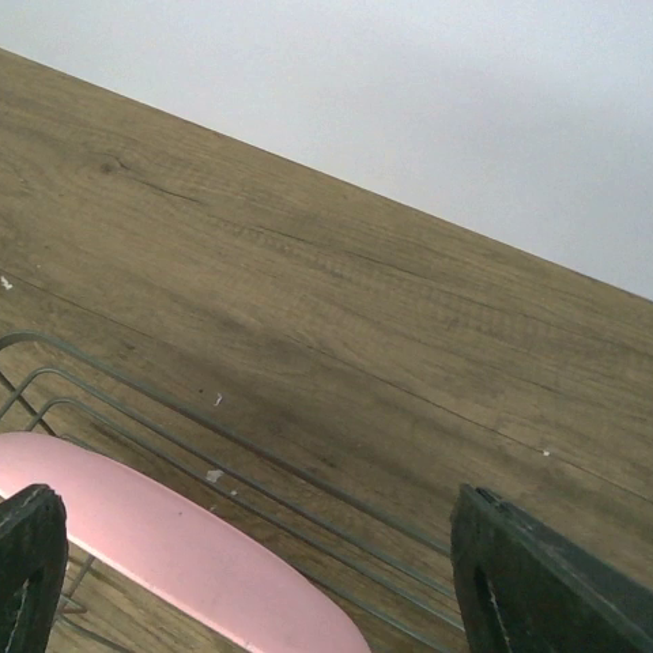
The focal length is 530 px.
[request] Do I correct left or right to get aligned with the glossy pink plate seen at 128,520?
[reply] left
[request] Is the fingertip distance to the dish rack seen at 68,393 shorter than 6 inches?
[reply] nope
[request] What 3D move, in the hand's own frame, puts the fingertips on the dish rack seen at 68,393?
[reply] left 5.4 inches, down 5.3 inches, forward 10.0 inches
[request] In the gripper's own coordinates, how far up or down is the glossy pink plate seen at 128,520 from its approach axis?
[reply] down 1.8 inches
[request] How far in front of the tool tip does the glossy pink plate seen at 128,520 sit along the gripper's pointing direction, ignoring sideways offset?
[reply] 1.7 inches
